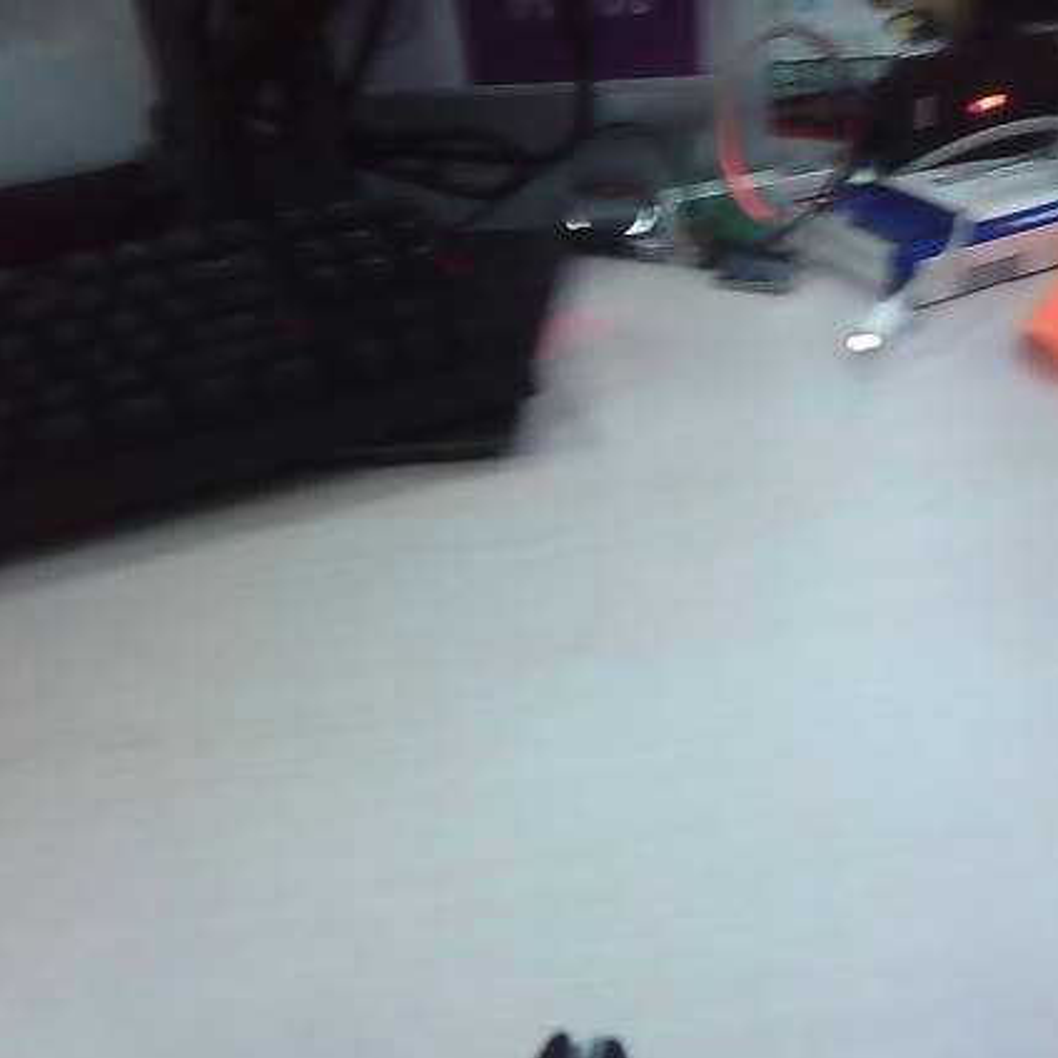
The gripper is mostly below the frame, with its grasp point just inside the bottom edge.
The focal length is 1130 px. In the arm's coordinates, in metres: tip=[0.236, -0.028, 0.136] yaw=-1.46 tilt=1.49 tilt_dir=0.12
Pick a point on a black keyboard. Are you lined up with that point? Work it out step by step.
Black keyboard: pixel (78, 388)
Spot straight below the gripper: below the image
Error right in the image ≈ -0.197 m
Error up in the image ≈ 0.288 m
Image right, in the arm's axes = (cos(yaw), sin(yaw)) = (cos(-1.46), sin(-1.46)) = (0.111, -0.994)
Image up, in the arm's axes = (-sin(yaw), cos(yaw)) = (0.994, 0.111)
Move = error right * image right + error up * image up = -0.197 * (0.111, -0.994) + 0.288 * (0.994, 0.111) = (0.264, 0.228) m
New position = tip + move = (0.236, -0.028) + (0.264, 0.228) = (0.500, 0.200) m
Distance to move = sqrt(0.264^2 + 0.228^2) = 0.349 m
Lined up (within 0.02 m)? 0.349 >= 0.02, so no
